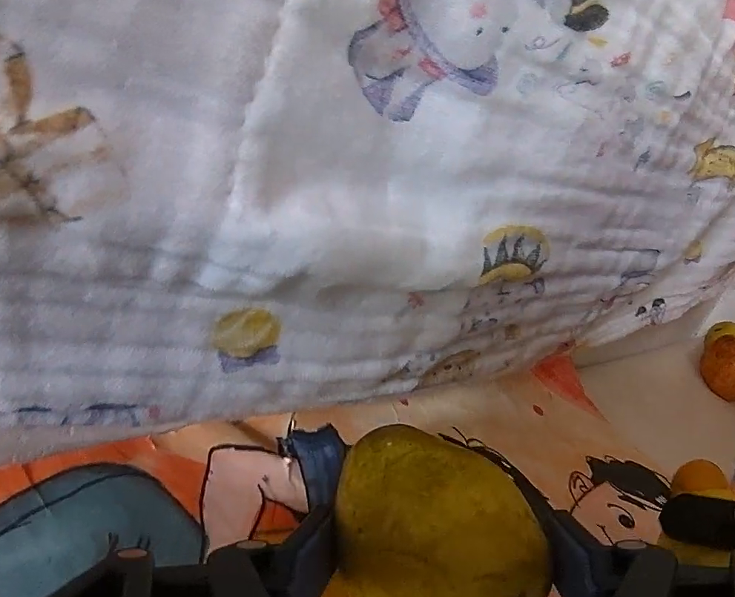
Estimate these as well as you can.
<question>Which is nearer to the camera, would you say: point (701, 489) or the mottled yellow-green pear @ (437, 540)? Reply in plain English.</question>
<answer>It's the mottled yellow-green pear @ (437, 540).</answer>
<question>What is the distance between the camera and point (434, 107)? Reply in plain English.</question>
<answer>I'd say 4.1 inches.</answer>
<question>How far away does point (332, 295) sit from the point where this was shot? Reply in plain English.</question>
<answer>Looks like 4.6 inches.</answer>
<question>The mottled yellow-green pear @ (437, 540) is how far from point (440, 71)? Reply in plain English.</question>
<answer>Close to 3.8 inches.</answer>
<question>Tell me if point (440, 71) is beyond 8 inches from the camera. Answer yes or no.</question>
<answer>No</answer>
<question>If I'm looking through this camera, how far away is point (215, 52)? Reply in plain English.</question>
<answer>Maybe 3.0 inches.</answer>
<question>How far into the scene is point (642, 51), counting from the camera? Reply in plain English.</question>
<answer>I'd say 5.0 inches.</answer>
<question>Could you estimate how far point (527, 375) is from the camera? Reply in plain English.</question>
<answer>I'd estimate 11.2 inches.</answer>
